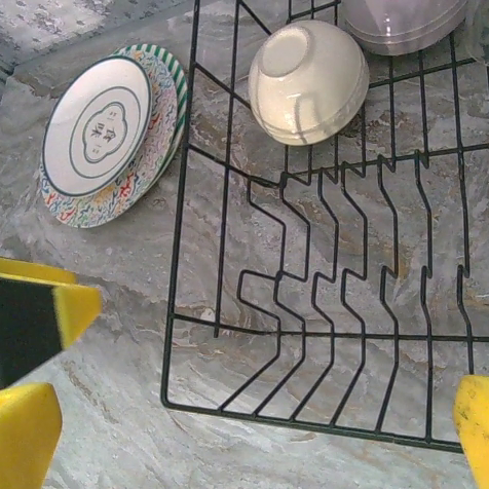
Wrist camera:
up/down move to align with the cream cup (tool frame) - 0.055m up
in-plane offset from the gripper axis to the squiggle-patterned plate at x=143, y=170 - 0.134m to the left, 0.053m down
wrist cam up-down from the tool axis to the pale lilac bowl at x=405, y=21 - 0.101m up
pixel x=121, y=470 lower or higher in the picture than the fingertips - lower
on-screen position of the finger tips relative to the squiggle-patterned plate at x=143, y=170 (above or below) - below
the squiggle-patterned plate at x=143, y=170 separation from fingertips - 0.445m
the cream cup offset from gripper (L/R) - 0.048m to the right
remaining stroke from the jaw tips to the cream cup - 0.292m
